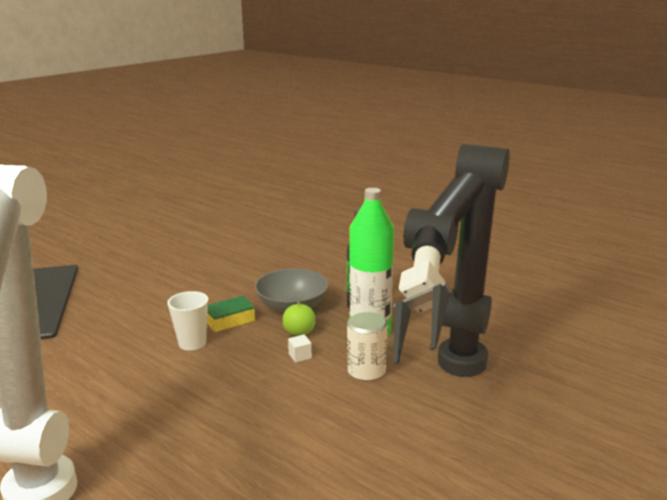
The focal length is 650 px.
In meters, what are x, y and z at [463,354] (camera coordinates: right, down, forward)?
(0.245, 0.198, 1.225)

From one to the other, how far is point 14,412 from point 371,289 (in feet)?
2.179

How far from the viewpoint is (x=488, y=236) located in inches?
45.37

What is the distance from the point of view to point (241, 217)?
78.34 inches

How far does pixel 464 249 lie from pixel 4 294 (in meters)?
0.726

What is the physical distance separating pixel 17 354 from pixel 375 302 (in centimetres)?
66.7

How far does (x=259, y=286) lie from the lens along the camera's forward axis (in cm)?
147.9

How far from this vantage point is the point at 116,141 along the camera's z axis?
281.7 cm

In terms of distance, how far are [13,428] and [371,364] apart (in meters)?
0.587

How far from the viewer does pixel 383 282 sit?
1303 millimetres

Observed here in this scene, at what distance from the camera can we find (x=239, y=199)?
2136mm

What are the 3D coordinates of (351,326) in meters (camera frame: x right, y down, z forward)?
(0.034, 0.140, 1.189)

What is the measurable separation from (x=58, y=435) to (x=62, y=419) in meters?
0.022

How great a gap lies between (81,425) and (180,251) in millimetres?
712

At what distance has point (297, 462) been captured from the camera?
3.363 feet

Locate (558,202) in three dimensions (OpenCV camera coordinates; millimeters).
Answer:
(729, -153, 2093)

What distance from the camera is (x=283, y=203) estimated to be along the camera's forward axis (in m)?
2.099

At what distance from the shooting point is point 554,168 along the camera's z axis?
2.440 metres
